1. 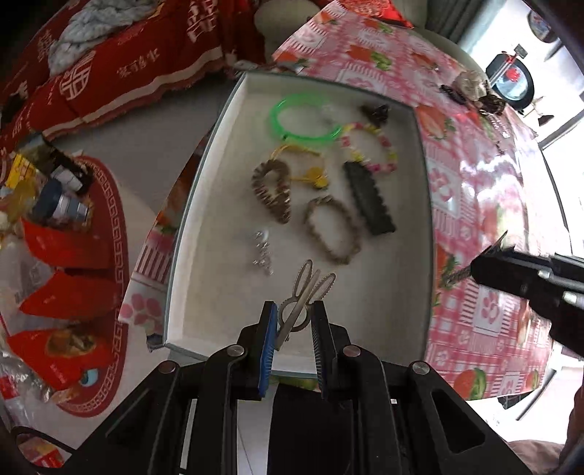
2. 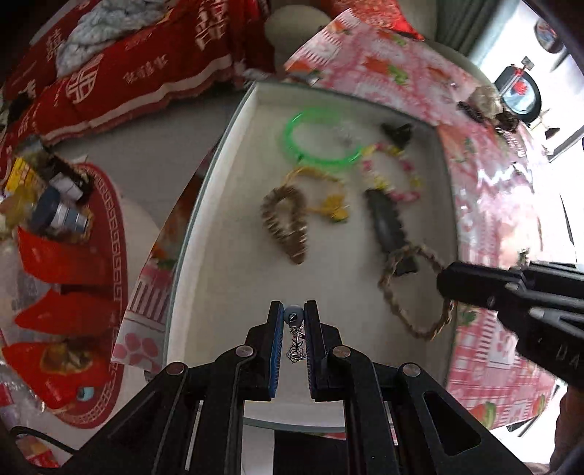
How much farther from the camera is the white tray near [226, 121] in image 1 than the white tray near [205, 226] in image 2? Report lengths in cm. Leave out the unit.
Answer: 3.1
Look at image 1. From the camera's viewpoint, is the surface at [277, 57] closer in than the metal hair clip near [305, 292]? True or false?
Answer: false
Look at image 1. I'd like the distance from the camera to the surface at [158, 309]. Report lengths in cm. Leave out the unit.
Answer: 16.7
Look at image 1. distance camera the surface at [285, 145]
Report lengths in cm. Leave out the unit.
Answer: 20.4
